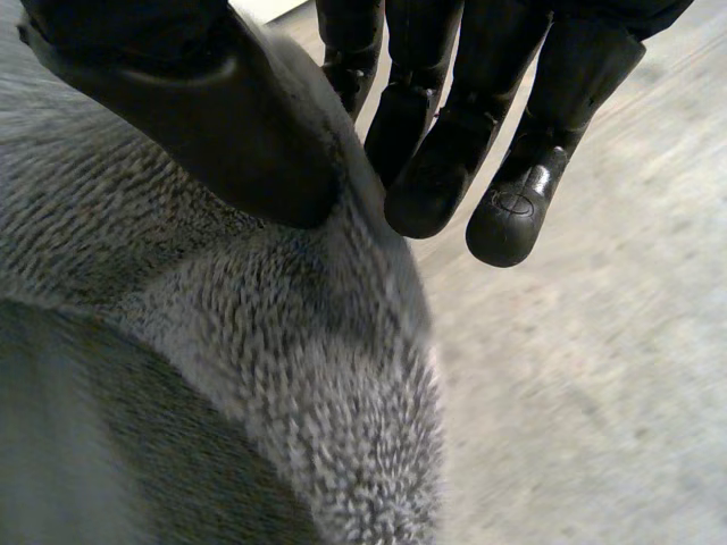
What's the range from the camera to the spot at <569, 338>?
About 54.5 cm
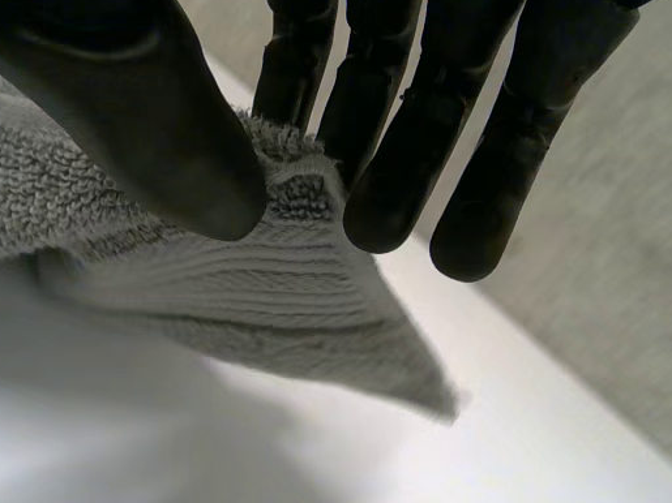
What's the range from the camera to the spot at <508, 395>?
About 44.5 cm
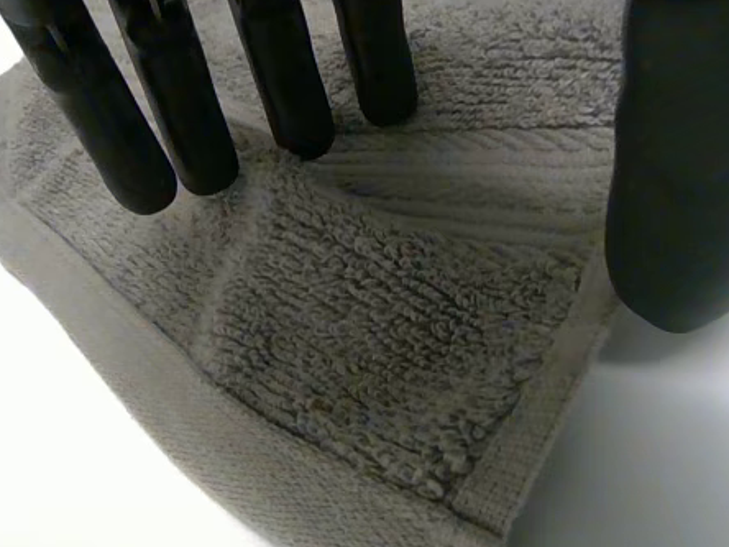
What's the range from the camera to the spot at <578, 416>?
About 10.9 cm
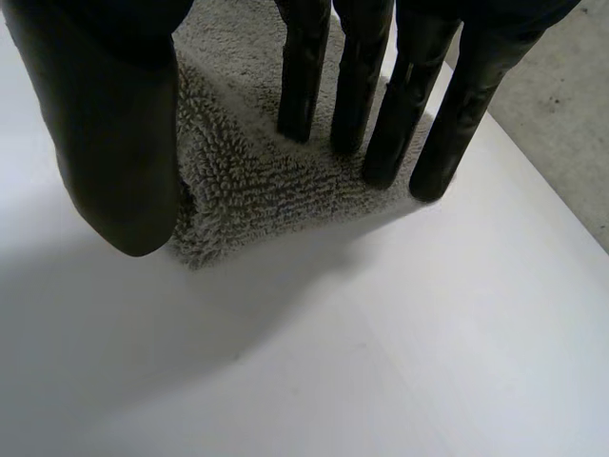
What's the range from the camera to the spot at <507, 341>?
About 23.2 cm
